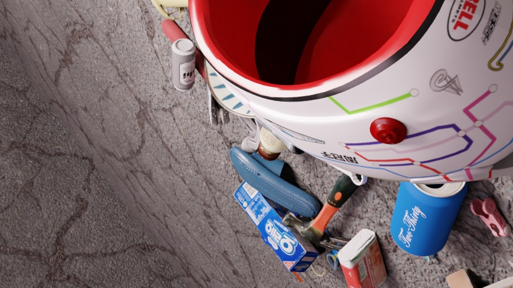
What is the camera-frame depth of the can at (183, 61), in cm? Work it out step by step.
Opposite edges: (183, 38), (183, 91)
Physical span across the view ~ 10.2 cm
Apparent span = 91 - 38 = 53 px
Focal length ~ 540 px
Depth = focal length * physical span / apparent span = 540 * 10.2 / 53 = 103.9 cm
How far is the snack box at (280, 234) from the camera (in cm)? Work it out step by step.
Opposite edges: (241, 183), (308, 268)
Physical span across the view ~ 22.3 cm
Apparent span = sqrt((308 - 241)**2 + (268 - 183)**2) = 108 px
Depth = focal length * physical span / apparent span = 540 * 22.3 / 108 = 111.5 cm
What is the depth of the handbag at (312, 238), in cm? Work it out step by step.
Opposite edges: (294, 223), (322, 253)
Physical span across the view ~ 8.8 cm
Apparent span = sqrt((322 - 294)**2 + (253 - 223)**2) = 41 px
Depth = focal length * physical span / apparent span = 540 * 8.8 / 41 = 115.9 cm
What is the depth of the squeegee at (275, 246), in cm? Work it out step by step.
Opposite edges: (258, 222), (302, 279)
Physical span across the view ~ 16.1 cm
Apparent span = sqrt((302 - 258)**2 + (279 - 222)**2) = 72 px
Depth = focal length * physical span / apparent span = 540 * 16.1 / 72 = 120.8 cm
